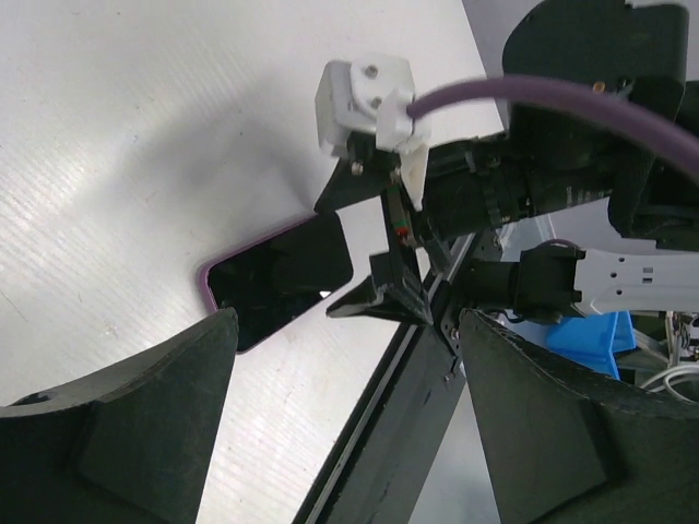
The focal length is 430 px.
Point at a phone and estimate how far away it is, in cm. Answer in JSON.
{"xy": [273, 281], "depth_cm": 33.7}
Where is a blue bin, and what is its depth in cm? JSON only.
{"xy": [588, 341], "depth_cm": 76.3}
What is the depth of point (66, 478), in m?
0.062
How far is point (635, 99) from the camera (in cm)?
16.8
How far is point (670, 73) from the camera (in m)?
0.156
